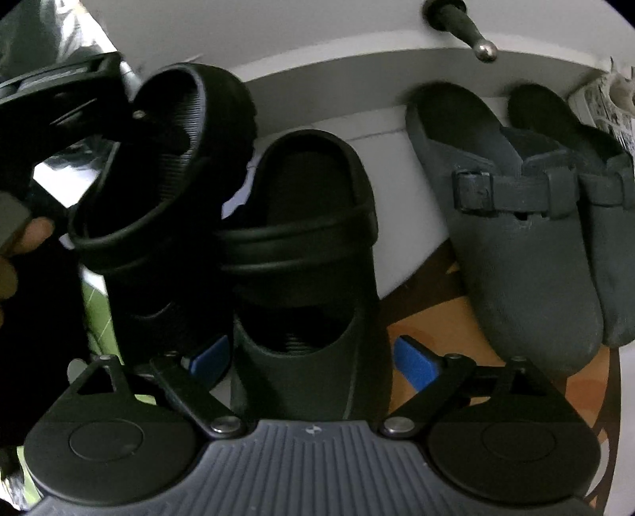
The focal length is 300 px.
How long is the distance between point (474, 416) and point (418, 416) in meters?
0.01

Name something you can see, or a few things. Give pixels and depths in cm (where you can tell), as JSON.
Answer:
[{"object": "black doorstop peg", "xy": [460, 24]}, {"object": "grey buckled clog", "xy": [523, 254], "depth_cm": 15.5}, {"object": "orange patterned mat", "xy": [436, 317], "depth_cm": 20.6}]

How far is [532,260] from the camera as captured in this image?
5.98 inches

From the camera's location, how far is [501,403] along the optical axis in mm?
60

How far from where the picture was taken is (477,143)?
0.18 meters

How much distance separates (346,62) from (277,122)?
0.257 ft

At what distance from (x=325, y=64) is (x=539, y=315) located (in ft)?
0.72

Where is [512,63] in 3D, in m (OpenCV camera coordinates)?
(0.173, -0.184, 0.170)

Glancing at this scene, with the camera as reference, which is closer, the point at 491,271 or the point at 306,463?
the point at 306,463

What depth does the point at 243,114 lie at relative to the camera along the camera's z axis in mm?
140

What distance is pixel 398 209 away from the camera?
0.750ft

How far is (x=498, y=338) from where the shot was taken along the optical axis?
16.9 cm

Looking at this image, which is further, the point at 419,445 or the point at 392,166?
the point at 392,166

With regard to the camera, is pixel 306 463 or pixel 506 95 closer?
pixel 306 463

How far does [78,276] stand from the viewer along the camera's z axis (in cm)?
26.2

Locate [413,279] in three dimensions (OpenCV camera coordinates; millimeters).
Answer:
(71, 6, 215)

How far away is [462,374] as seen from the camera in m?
0.08

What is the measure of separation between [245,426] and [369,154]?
0.769 ft
